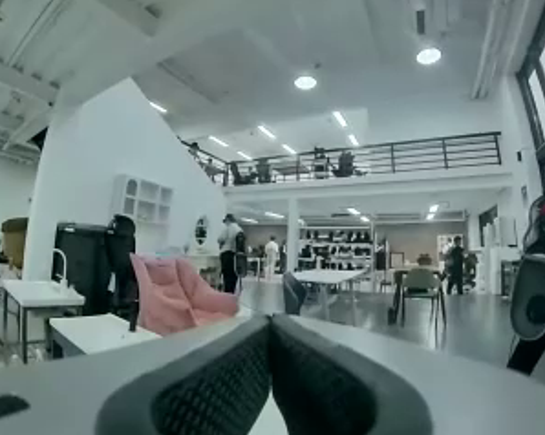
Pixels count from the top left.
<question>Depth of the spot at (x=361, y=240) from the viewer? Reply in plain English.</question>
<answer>The distance between the lens and the spot at (x=361, y=240) is 650.9 centimeters.</answer>
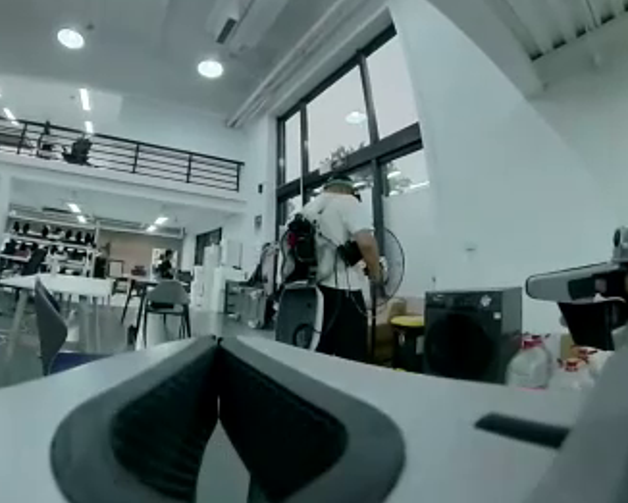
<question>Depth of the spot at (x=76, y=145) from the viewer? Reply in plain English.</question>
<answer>The distance between the lens and the spot at (x=76, y=145) is 426.9 centimeters.</answer>
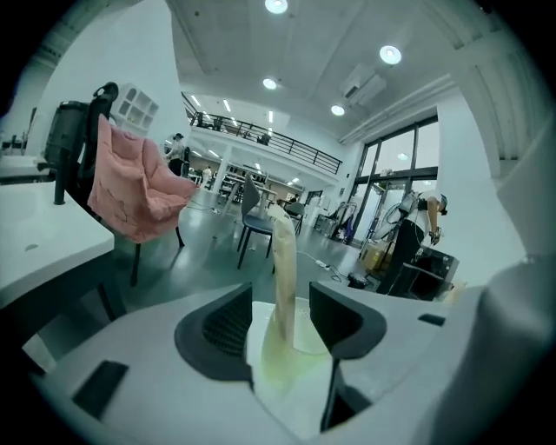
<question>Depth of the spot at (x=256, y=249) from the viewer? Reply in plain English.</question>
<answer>The distance between the lens and the spot at (x=256, y=249) is 157.8 centimeters.</answer>
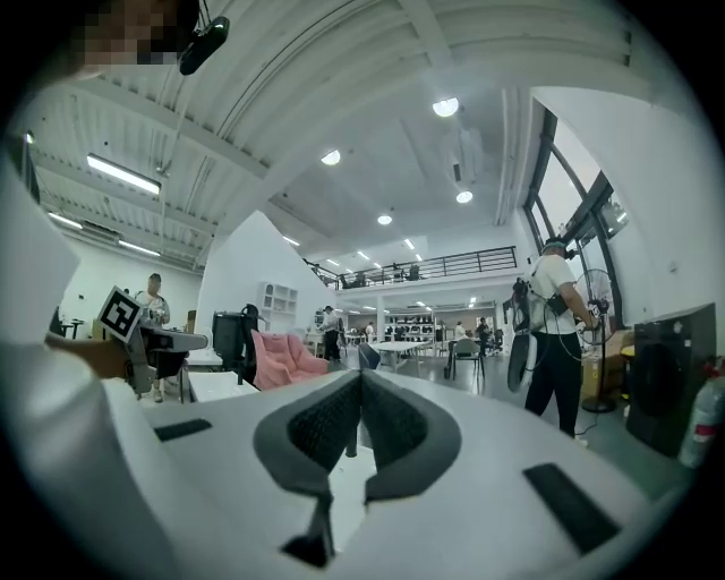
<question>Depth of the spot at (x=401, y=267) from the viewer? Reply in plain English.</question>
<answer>The distance between the lens and the spot at (x=401, y=267) is 702.1 centimeters.</answer>
